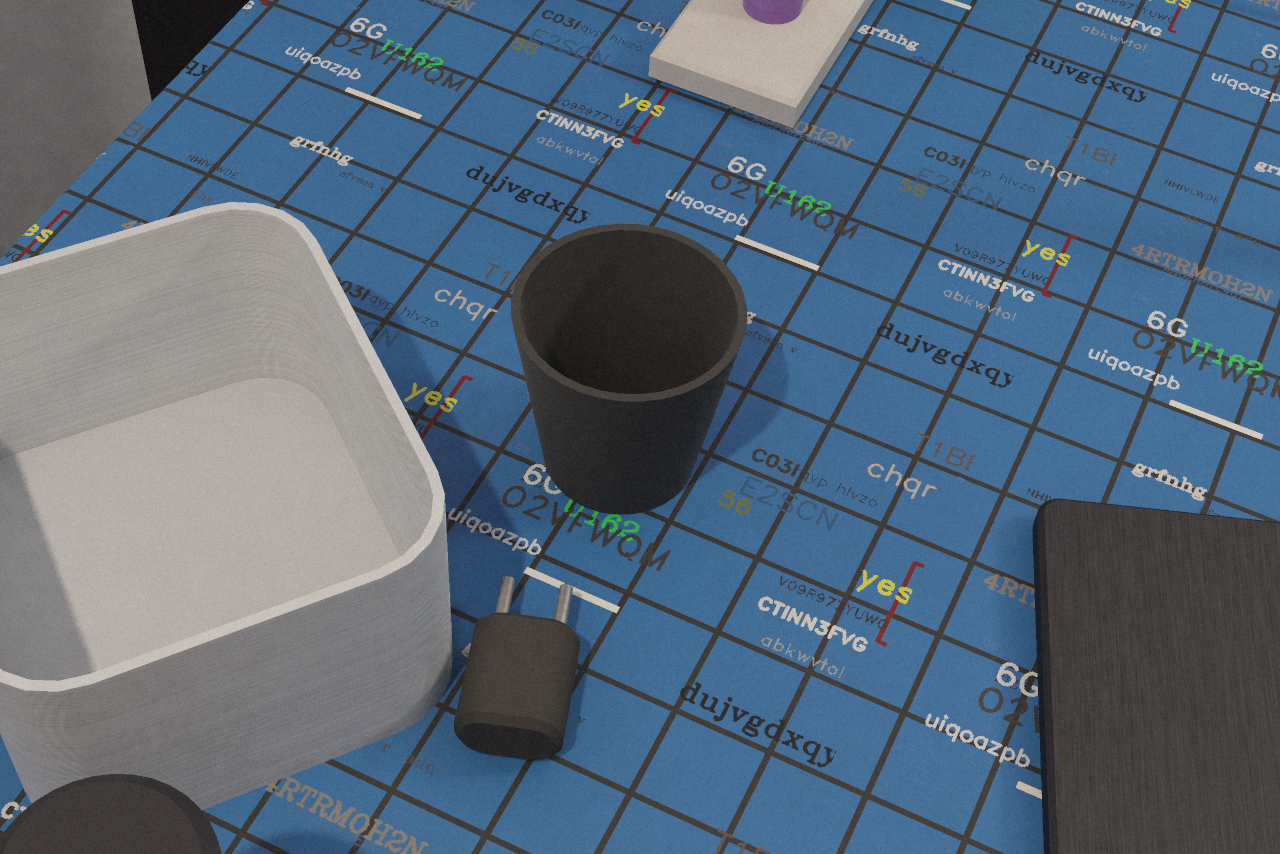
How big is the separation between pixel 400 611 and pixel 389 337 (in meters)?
0.175

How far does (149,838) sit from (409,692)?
162 mm

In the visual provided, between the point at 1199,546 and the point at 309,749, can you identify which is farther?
the point at 1199,546

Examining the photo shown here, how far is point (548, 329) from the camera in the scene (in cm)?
64.8

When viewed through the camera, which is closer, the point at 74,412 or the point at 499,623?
the point at 499,623

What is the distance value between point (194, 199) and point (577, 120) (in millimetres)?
156

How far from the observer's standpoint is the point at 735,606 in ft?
2.098

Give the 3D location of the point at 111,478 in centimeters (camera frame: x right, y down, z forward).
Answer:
(-18.0, 1.8, 65.5)

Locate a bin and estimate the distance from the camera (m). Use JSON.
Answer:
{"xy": [205, 509], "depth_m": 0.649}

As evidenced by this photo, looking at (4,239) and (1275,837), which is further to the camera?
(4,239)

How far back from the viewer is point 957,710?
2.032 feet

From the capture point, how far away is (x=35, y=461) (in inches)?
25.90

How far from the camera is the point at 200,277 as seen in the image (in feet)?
2.089

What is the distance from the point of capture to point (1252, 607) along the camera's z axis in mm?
635

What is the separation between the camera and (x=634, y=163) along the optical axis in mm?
766

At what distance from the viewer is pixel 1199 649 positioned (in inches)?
24.57

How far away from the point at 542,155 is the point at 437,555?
0.258 meters

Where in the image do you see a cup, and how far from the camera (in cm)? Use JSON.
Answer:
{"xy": [625, 342], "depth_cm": 67.1}

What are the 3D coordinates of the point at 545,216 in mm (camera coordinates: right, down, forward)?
(-37, -82, 746)
